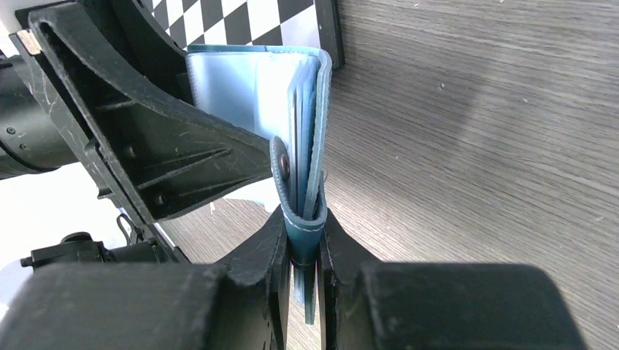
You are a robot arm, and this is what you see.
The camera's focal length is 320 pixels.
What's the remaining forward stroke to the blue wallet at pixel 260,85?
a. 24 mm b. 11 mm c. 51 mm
c
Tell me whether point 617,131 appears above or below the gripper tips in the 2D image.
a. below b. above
b
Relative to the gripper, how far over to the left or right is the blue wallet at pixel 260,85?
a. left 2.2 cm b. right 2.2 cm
a
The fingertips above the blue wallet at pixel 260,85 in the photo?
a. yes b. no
b
